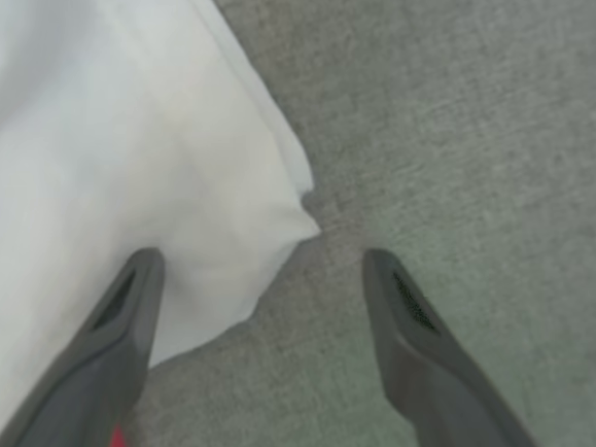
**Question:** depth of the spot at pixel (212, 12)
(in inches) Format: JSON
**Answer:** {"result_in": 4.1}

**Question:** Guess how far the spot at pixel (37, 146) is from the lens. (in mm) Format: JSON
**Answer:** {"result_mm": 95}

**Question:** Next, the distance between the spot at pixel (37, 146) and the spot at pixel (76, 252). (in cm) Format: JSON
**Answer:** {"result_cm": 2.2}

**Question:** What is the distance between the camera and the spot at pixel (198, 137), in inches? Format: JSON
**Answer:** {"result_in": 4.0}

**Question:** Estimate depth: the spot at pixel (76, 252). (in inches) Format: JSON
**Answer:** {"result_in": 3.8}

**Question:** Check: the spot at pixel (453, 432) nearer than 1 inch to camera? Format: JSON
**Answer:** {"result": false}

